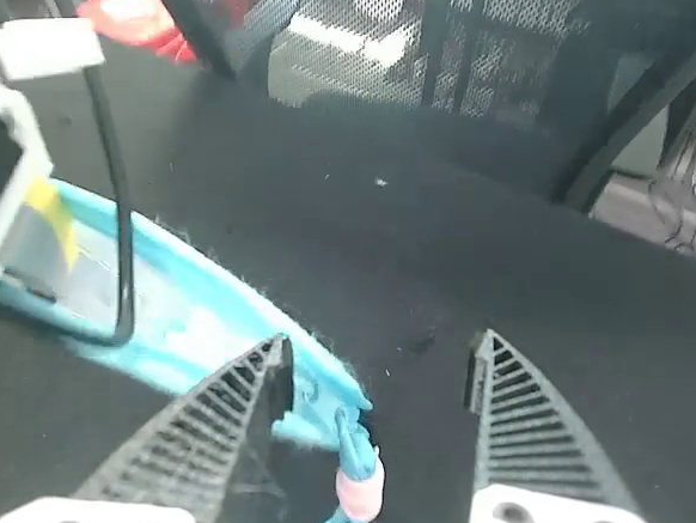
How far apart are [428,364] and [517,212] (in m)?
0.144

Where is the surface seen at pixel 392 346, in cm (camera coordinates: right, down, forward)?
(2.8, 5.3, 33.3)

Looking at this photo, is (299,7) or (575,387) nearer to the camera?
(575,387)

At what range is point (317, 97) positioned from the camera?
0.516m

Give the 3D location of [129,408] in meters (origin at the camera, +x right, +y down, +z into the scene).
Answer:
(-0.126, 0.085, 0.312)

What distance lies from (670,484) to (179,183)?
375 mm

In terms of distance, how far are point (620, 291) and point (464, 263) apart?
102 mm

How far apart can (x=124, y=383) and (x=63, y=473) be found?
0.181ft

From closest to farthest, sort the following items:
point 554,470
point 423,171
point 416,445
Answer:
point 554,470
point 416,445
point 423,171

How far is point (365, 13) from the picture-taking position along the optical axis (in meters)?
0.415

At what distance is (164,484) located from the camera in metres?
0.084

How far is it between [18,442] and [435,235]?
0.939 ft

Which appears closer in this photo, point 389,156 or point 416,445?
point 416,445

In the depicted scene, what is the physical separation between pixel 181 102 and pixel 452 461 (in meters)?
0.374

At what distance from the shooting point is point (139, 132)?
17.93 inches

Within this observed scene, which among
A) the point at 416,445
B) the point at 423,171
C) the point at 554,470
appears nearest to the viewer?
the point at 554,470

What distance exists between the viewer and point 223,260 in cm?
37.3

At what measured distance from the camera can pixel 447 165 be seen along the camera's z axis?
428 mm

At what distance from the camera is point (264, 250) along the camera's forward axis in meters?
0.378

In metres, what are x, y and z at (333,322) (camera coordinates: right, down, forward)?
(-0.010, 0.039, 0.343)

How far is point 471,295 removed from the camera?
356mm

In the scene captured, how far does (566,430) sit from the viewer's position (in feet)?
0.307
